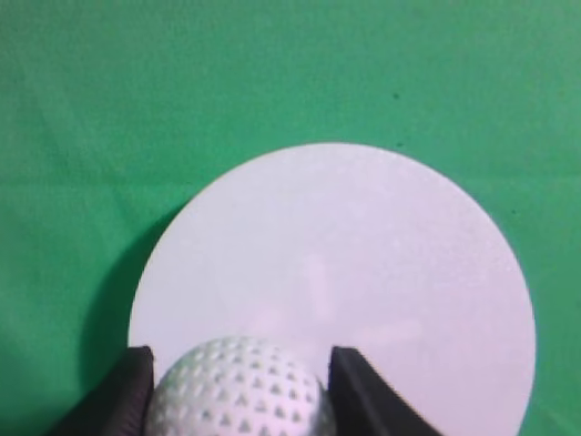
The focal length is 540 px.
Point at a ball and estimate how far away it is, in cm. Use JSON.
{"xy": [241, 435], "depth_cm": 9.5}
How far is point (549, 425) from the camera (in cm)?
16.4
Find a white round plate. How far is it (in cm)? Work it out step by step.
Position in the image: (319, 246)
Edge pixels: (163, 235), (535, 335)
Size in the image = √((535 - 163)² + (335 - 235)²) = 385 px
Physical size ≈ 11.5 cm
Distance = focal length · physical size / size in the image = 540 · 11.5 / 385 = 16.1 cm
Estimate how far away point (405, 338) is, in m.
0.165
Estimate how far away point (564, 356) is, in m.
0.165
